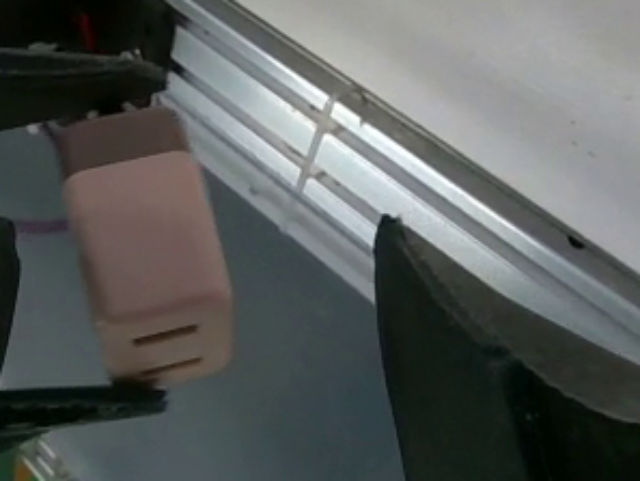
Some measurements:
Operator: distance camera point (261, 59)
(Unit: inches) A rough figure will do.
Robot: It's about 17 in away.
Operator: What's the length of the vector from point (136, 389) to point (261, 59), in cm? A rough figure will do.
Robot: About 28 cm apart.
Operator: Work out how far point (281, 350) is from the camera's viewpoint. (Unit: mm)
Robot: The depth is 507 mm.
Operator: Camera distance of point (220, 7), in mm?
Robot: The camera is 426 mm from point (220, 7).
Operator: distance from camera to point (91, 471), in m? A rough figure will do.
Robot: Approximately 0.75 m.
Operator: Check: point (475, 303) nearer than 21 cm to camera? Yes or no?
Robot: yes
